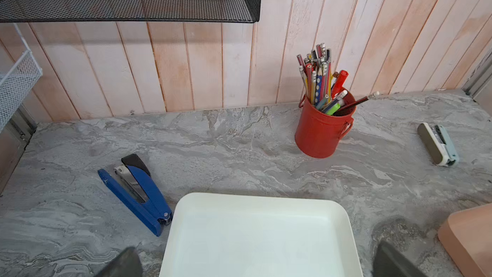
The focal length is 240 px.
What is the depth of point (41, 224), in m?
0.363
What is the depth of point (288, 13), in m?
0.480
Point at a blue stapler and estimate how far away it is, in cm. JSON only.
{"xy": [137, 190], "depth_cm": 38.7}
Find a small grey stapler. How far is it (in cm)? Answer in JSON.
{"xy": [433, 135], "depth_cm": 51.6}
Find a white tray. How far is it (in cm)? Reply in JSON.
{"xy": [261, 261], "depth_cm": 34.7}
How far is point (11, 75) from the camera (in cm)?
32.9
